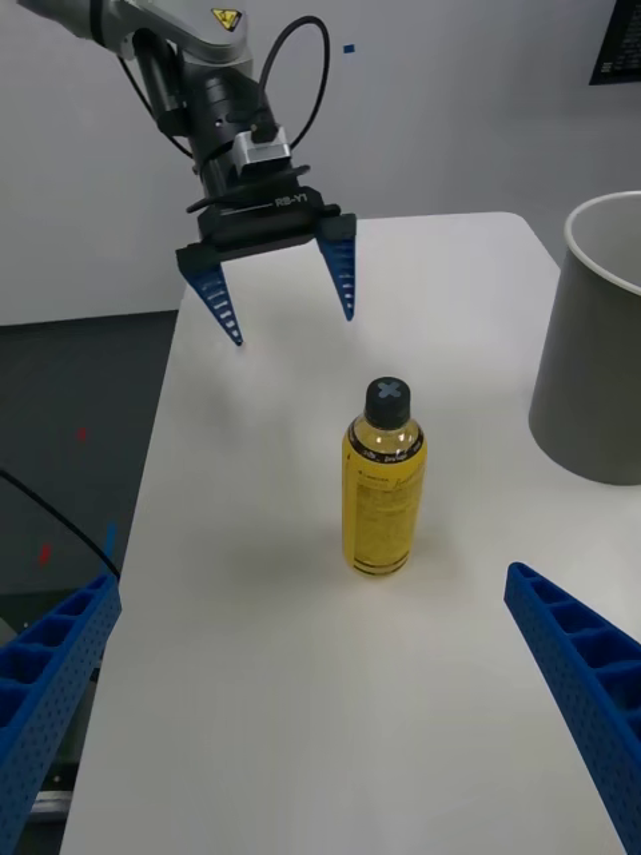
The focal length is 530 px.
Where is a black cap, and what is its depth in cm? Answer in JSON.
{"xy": [383, 402], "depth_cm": 31.9}
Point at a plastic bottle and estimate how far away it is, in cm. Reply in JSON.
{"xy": [383, 458], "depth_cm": 34.2}
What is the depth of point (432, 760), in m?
0.362
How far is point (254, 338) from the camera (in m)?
0.670
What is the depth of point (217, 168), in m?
0.389
